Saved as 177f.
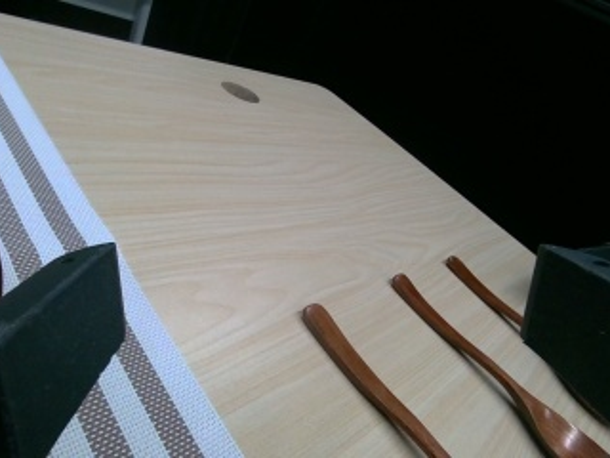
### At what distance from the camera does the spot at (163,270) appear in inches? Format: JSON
{"value_in": 8.7}

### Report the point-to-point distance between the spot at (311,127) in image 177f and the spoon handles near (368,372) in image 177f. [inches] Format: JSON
{"value_in": 14.0}

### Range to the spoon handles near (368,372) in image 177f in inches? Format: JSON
{"value_in": 8.9}

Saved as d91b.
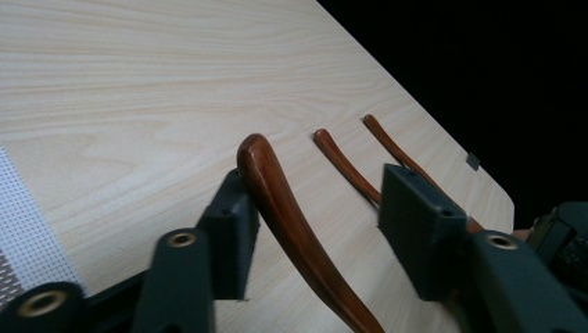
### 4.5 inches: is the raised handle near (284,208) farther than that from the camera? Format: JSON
{"value": false}

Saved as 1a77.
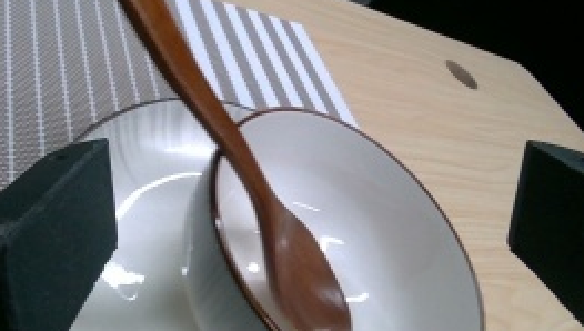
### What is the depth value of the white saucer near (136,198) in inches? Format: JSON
{"value_in": 8.3}

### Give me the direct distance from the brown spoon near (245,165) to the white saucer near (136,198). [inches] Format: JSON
{"value_in": 3.0}

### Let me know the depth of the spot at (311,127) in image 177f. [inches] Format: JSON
{"value_in": 20.3}

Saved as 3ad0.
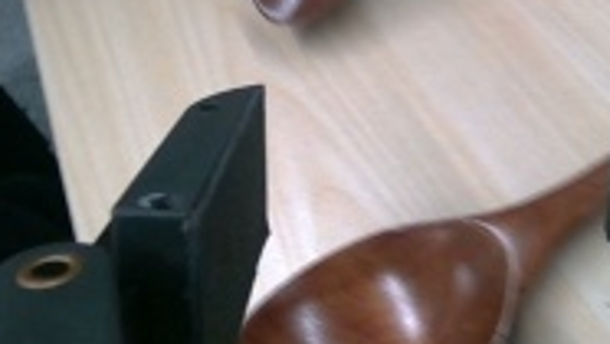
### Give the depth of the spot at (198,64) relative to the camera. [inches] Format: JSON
{"value_in": 9.0}

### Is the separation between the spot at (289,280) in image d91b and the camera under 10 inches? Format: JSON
{"value": true}

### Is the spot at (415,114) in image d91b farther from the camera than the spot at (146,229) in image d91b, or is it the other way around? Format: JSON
{"value": "spot at (415,114) in image d91b"}

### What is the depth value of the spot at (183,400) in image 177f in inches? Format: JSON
{"value_in": 6.7}

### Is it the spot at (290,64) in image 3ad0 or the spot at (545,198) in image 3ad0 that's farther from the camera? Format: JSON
{"value": "spot at (290,64) in image 3ad0"}

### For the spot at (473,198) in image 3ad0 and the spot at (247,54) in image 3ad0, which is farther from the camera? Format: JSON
{"value": "spot at (247,54) in image 3ad0"}

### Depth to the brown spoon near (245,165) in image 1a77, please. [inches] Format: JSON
{"value_in": 6.2}

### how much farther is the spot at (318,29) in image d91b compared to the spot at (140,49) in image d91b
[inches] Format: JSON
{"value_in": 9.3}

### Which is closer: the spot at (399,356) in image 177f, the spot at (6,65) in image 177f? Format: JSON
{"value": "spot at (399,356) in image 177f"}

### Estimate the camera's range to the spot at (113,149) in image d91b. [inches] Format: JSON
{"value_in": 5.8}

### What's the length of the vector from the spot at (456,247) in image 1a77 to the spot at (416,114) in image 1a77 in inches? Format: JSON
{"value_in": 10.1}

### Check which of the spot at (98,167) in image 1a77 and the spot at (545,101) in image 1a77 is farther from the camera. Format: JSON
{"value": "spot at (545,101) in image 1a77"}

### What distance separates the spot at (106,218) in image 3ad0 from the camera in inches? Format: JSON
{"value_in": 8.4}

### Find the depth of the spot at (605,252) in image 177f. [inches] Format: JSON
{"value_in": 15.1}

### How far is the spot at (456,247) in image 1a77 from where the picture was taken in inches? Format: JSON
{"value_in": 8.1}

